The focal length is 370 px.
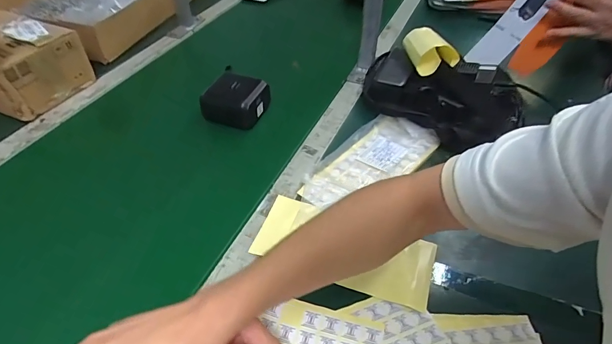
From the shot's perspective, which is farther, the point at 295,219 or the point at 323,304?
the point at 295,219

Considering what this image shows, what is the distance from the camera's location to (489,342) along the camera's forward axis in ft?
1.201

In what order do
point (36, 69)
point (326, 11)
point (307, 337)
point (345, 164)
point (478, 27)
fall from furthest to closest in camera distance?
point (326, 11) → point (478, 27) → point (36, 69) → point (345, 164) → point (307, 337)

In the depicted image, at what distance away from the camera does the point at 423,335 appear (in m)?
0.370

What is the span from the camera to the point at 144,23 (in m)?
0.793

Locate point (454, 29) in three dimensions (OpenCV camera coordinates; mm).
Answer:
(326, -312, 830)

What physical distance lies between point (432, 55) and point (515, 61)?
0.171m

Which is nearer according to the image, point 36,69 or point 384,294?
point 384,294

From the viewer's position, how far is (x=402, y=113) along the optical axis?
569 mm

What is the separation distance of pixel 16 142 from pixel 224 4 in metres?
0.628

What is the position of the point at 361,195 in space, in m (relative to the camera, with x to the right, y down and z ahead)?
(0.050, 0.021, 0.334)

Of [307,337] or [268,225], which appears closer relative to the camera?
[307,337]

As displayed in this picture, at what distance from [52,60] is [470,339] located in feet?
2.381

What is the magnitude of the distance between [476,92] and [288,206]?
34.5 centimetres

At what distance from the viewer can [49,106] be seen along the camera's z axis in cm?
62.9

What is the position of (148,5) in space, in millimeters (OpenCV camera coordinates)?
(-338, -356, 786)

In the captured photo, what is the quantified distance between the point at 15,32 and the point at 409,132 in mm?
669

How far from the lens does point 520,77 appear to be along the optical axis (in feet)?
2.263

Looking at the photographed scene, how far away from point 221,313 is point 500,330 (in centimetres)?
28.6

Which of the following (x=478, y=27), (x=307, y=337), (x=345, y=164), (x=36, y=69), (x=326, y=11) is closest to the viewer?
(x=307, y=337)

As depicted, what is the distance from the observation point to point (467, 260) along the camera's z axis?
0.435 meters

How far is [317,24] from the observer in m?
1.085

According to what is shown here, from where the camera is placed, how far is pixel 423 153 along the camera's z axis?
55.0 centimetres
